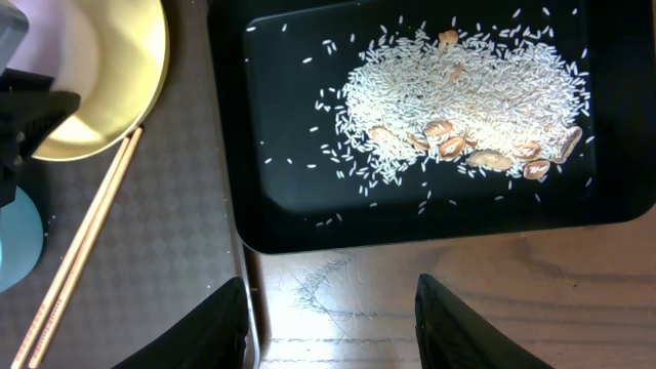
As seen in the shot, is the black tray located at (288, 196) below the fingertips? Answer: no
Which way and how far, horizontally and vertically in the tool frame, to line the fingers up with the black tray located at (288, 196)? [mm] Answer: left: 30 millimetres, down: 48 millimetres
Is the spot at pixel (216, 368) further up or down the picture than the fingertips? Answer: down
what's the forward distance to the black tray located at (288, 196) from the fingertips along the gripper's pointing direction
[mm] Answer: about 164 millimetres
